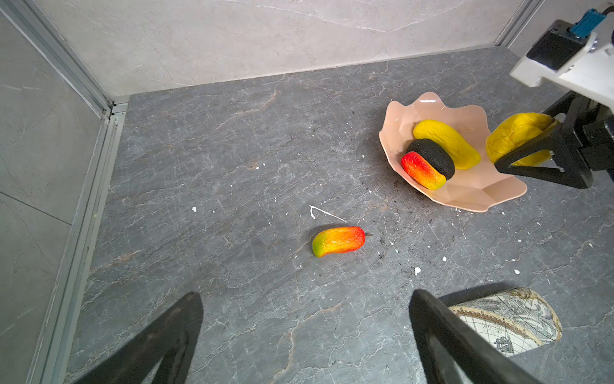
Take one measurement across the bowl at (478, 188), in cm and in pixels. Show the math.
Physical span ~ 24.3 cm
Opposite edges: (416, 99), (478, 211)
Span in the image = sqrt((478 - 416)**2 + (211 - 99)**2) = 128 px
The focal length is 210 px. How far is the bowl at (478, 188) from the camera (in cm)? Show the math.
Depth = focal length * physical span / span in the image = 210 * 24.3 / 128 = 39.9 cm
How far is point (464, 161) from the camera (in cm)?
39.6
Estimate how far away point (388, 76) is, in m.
0.591
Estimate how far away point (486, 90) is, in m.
0.572
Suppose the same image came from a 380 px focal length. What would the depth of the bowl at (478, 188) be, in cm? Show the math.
Depth = focal length * physical span / span in the image = 380 * 24.3 / 128 = 72.1 cm
